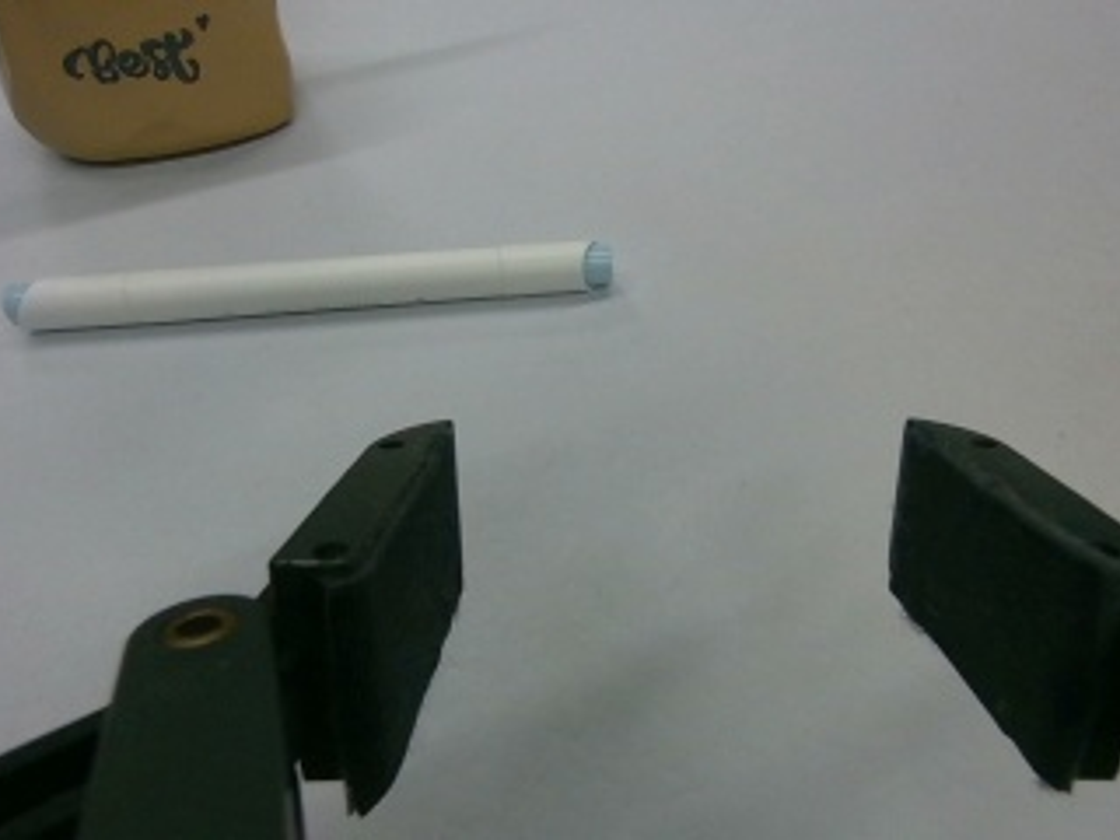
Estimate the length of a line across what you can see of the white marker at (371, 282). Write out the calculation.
Actual size ≈ 14.5 cm
Opposite edges: (4, 309), (612, 265)
Size in the image = √((612 - 4)² + (309 - 265)²) = 610 px
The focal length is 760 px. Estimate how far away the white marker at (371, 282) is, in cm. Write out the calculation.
Distance = focal length · actual size / size in the image = 760 · 14.5 / 610 = 18.1 cm
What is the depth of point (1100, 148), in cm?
25.2
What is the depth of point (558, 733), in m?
0.128
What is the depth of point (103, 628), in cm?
13.7
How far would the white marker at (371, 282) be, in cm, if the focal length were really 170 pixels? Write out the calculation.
Distance = focal length · actual size / size in the image = 170 · 14.5 / 610 = 4.0 cm
